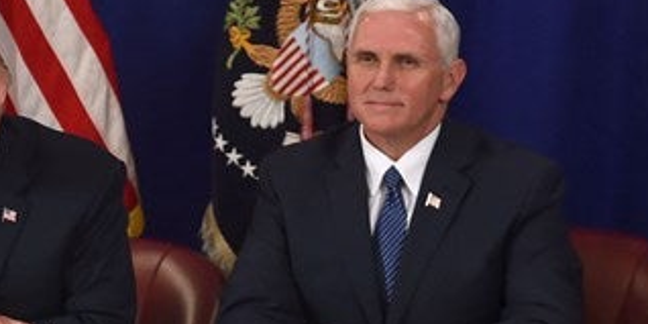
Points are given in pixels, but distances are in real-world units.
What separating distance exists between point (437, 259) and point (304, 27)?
1.29m

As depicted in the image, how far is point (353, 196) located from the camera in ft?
12.9

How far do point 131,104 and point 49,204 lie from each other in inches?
67.7

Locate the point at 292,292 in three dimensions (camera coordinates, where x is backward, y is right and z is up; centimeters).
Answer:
(-388, -7, -28)

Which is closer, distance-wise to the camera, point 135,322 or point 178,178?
point 135,322

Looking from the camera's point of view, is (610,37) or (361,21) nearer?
(361,21)

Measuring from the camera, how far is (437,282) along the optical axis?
3840 mm

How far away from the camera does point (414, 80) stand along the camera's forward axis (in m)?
4.03

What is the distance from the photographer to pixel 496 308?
3.88 meters

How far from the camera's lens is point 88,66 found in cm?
510

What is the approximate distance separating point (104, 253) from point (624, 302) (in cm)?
116

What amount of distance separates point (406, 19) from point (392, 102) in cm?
21

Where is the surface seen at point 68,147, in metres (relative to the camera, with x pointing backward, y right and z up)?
(-3.98, -0.56, 0.03)

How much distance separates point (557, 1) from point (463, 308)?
1661 millimetres

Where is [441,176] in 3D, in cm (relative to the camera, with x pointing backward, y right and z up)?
(-394, 25, -3)

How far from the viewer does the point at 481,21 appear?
5.35 m

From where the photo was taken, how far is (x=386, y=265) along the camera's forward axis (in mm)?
3917

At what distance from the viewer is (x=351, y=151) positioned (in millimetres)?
4024

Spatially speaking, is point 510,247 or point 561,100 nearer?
point 510,247

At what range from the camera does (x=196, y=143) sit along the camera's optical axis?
5.53 meters

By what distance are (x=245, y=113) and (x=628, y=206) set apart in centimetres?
122
